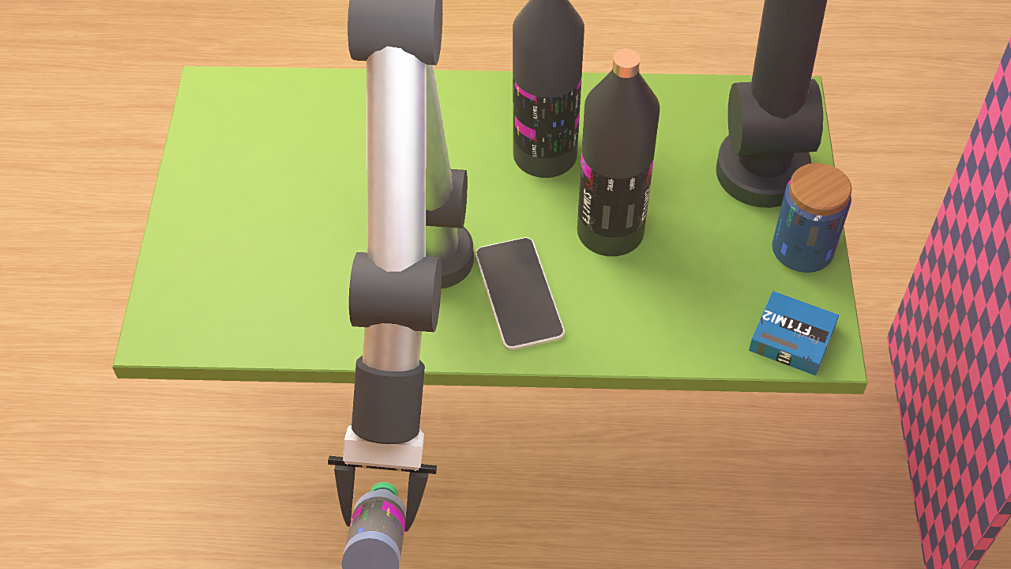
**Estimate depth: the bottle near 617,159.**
155 centimetres.

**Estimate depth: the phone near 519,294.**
166 centimetres.

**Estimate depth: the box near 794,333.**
161 centimetres.

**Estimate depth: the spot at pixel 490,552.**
221 centimetres.

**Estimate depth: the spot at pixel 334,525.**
224 centimetres.

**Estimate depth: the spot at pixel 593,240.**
169 centimetres.

